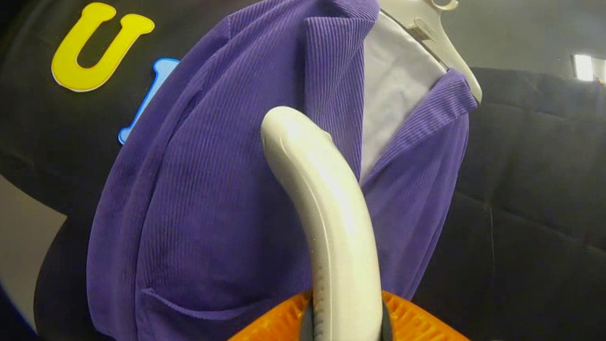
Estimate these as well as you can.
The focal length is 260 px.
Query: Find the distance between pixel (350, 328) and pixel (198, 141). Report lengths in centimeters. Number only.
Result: 15.8
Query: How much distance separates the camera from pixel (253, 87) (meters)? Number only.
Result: 0.181
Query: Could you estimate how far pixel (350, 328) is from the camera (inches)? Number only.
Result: 3.3
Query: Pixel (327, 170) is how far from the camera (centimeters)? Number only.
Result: 12.3
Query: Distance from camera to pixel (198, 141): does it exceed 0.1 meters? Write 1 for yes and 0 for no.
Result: 1
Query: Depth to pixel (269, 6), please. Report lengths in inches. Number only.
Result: 7.2
